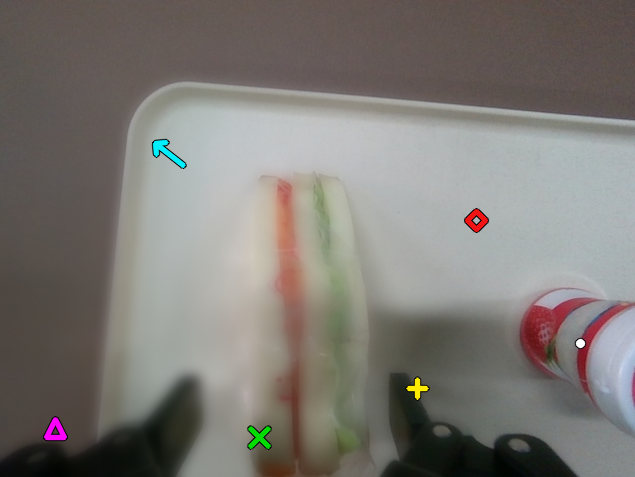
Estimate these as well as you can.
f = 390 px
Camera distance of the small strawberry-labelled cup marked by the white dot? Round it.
About 16 centimetres.
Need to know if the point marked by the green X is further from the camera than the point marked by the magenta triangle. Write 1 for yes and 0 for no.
0
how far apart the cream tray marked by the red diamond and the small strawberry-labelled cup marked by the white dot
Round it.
About 8 centimetres.
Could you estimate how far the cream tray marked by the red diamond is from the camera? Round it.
About 21 centimetres.
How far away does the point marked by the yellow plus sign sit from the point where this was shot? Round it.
About 22 centimetres.
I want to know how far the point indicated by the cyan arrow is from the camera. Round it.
About 22 centimetres.
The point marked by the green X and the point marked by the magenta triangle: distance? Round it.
About 18 centimetres.
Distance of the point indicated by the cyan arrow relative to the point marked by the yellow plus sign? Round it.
About 21 centimetres.
